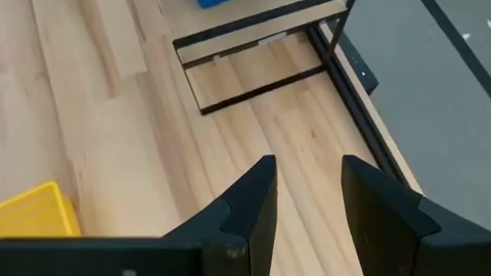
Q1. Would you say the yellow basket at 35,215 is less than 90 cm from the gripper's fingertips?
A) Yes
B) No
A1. A

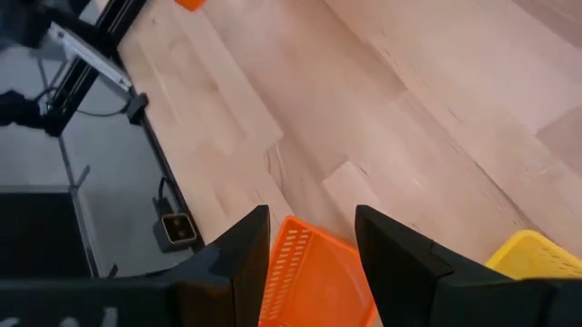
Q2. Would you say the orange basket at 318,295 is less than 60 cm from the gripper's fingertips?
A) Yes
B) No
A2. A

